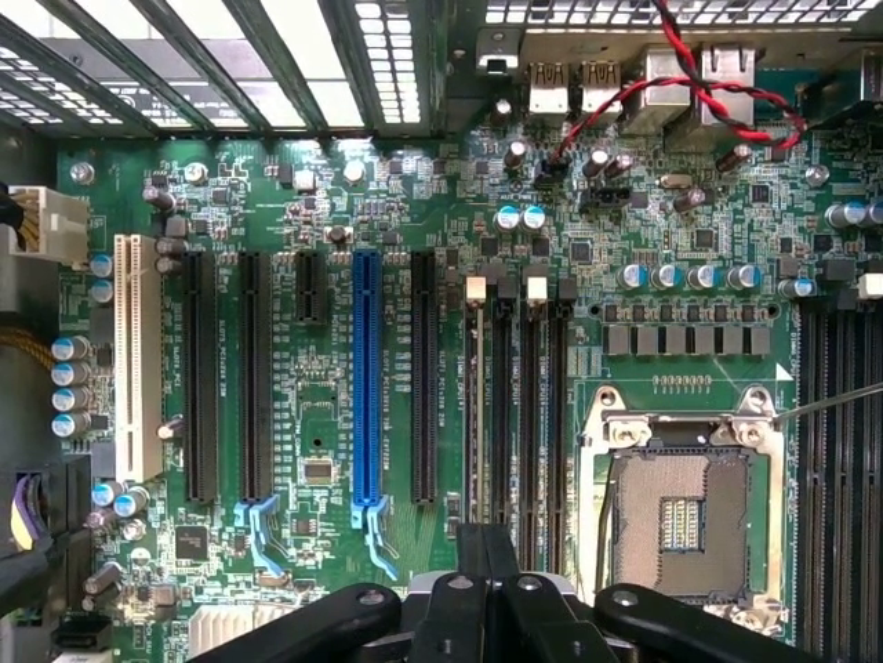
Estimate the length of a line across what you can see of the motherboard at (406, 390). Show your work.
Physical size ≈ 27.0 cm
Edge pixels: (60, 403), (798, 377)
Size in the image = √((798 − 60)² + (403 − 377)²) = 738 px
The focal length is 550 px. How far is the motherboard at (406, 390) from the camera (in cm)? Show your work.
Depth = focal length × physical size / size in the image = 550 × 27.0 / 738 = 20.1 cm
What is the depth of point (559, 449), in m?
0.201
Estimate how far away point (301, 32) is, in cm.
13.2
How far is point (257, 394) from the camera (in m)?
0.200
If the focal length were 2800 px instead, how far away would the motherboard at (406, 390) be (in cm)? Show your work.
Depth = focal length × physical size / size in the image = 2800 × 27.0 / 738 = 102.4 cm
